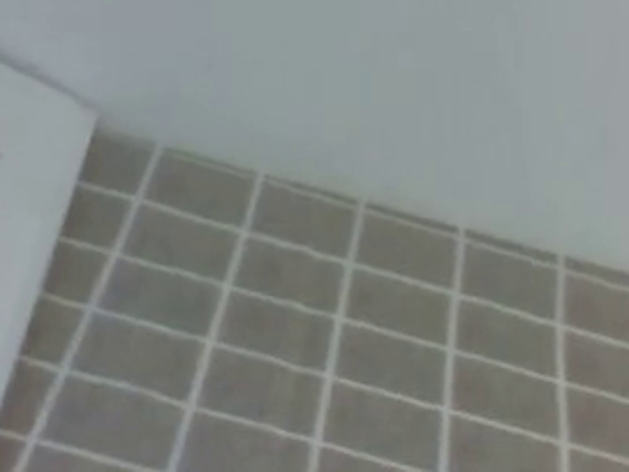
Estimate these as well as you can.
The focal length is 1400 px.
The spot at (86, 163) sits 61.8 centimetres from the camera.
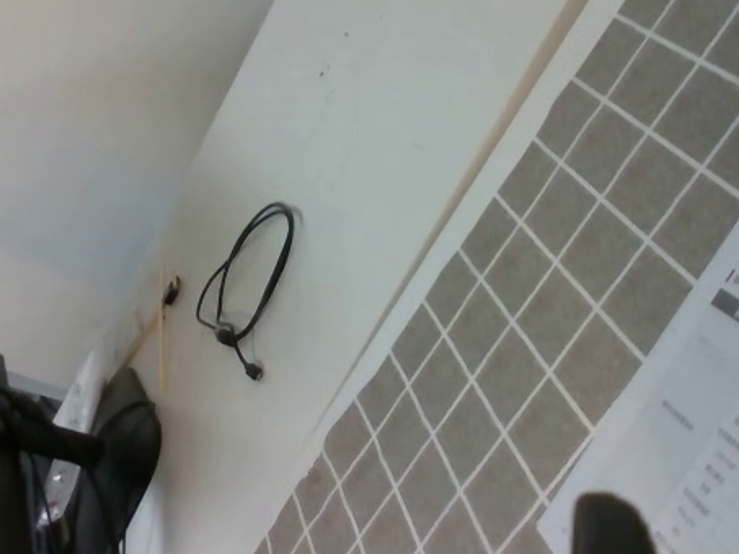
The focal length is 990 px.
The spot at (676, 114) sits 48.2 centimetres from the camera.
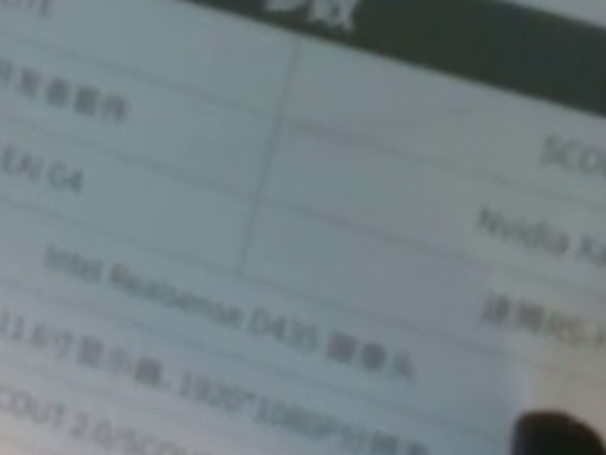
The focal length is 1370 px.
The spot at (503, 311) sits 12.8 centimetres from the camera.
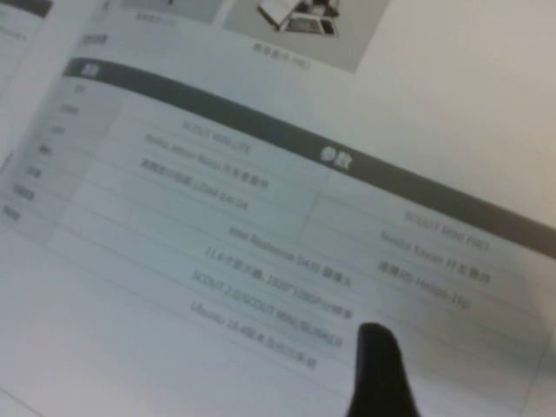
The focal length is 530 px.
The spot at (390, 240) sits 14.6 centimetres from the camera.
